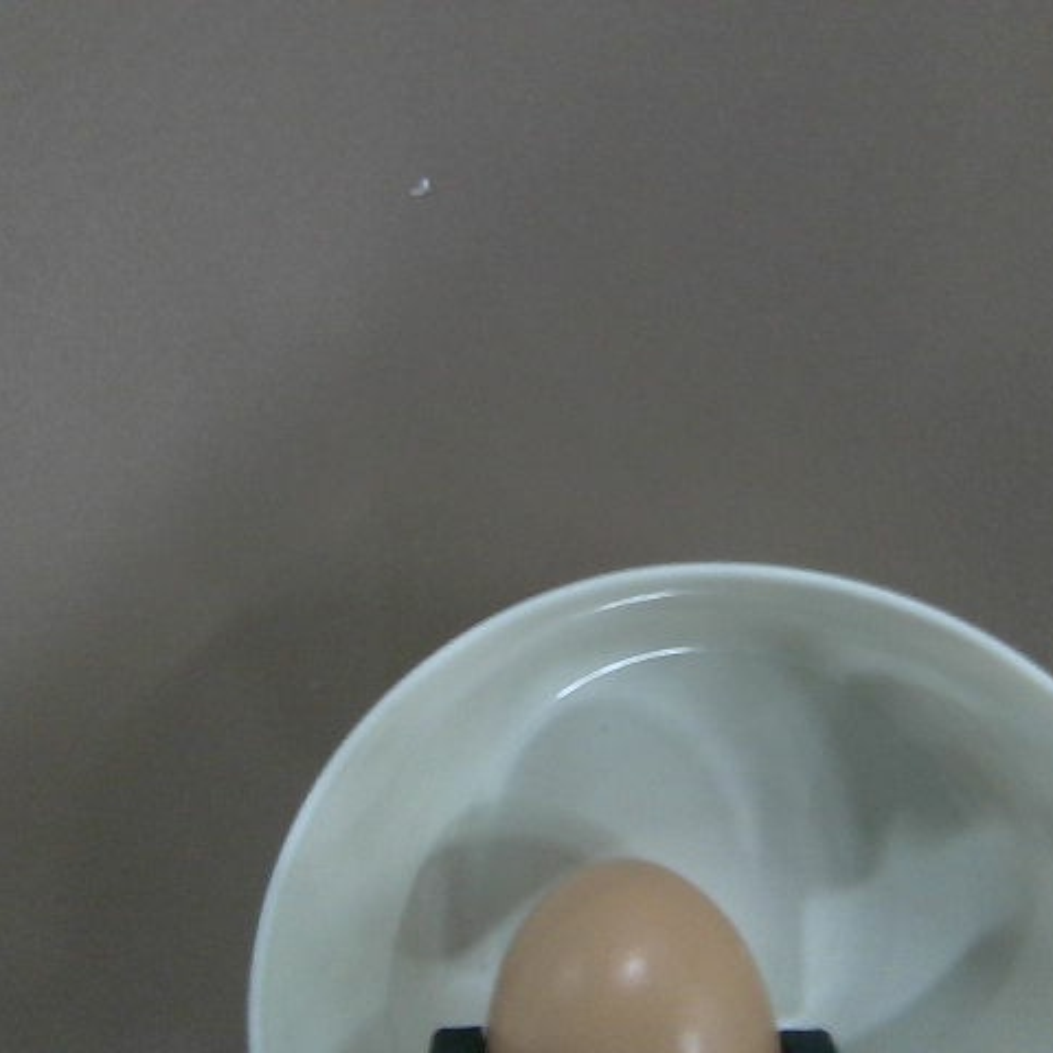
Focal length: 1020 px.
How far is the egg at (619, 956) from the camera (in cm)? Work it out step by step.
Physical size ~ 3.7 cm
Endpoints: (505, 956), (751, 956)
Size in pixels = 751 - 505 = 246 px
Depth = focal length * physical size / size in pixels = 1020 * 3.7 / 246 = 15.3 cm
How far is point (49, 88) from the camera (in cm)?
17.5
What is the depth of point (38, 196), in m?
0.176
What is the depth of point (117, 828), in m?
0.181
